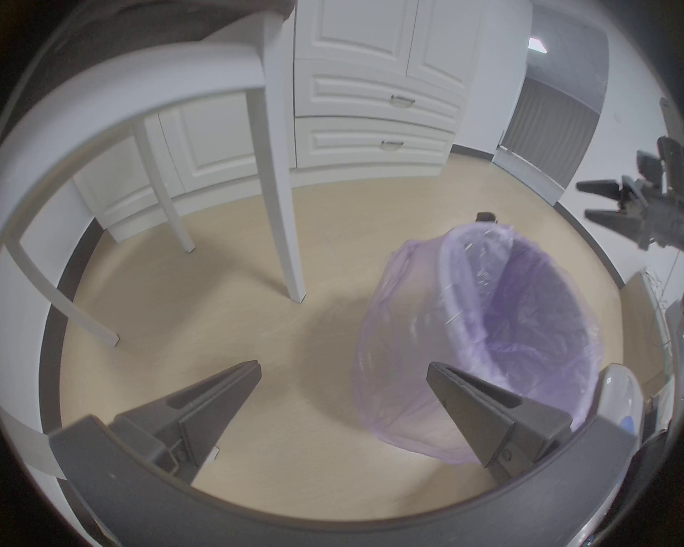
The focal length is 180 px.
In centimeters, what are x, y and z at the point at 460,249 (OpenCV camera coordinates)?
(11.5, -2.4, 15.9)

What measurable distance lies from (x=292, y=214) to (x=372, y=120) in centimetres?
60.9

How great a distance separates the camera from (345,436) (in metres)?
0.232

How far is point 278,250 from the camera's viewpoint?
0.262 meters

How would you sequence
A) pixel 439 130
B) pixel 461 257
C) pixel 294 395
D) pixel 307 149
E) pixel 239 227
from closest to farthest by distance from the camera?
pixel 461 257, pixel 294 395, pixel 239 227, pixel 307 149, pixel 439 130

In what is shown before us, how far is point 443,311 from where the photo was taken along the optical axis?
111mm

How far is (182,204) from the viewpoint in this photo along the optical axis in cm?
50.8

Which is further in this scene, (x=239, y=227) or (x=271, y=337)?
(x=239, y=227)

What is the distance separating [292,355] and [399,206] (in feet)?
1.967

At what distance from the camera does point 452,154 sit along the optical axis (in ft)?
4.585

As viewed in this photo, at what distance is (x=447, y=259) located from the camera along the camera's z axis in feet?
0.450

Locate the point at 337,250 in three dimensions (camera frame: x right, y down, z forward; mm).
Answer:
(-9, -63, 477)

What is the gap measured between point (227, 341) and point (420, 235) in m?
0.580

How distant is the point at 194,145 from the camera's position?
38.9cm

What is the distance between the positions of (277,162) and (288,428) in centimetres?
36.2

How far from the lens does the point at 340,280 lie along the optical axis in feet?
1.374

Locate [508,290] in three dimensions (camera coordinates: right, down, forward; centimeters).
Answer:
(23.1, 2.1, 19.9)

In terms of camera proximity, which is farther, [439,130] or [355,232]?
[439,130]

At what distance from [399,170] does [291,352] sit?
87.8 cm

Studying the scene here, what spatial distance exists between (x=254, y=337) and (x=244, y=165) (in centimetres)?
54.5

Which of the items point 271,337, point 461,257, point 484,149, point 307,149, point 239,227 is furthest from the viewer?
point 484,149

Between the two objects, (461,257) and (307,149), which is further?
(307,149)

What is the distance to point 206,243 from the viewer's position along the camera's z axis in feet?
1.512
